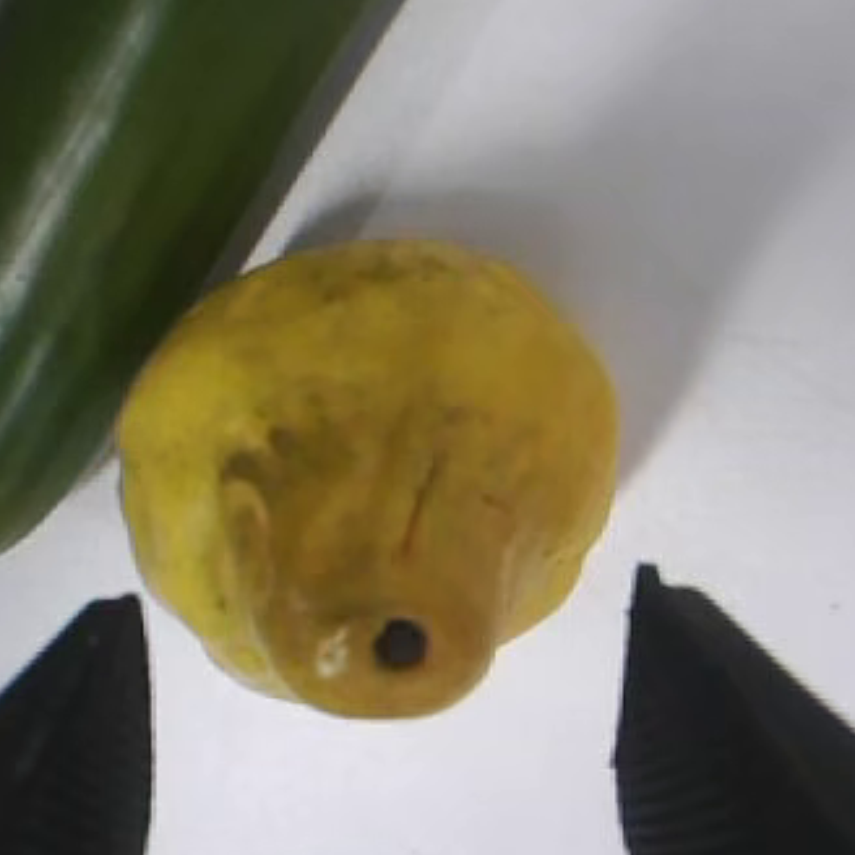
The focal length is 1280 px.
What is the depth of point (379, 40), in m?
0.21
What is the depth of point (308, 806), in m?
0.24
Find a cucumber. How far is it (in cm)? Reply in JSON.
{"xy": [121, 162], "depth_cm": 18.5}
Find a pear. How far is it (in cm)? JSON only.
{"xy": [374, 475], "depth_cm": 14.8}
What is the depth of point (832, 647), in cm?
20.9
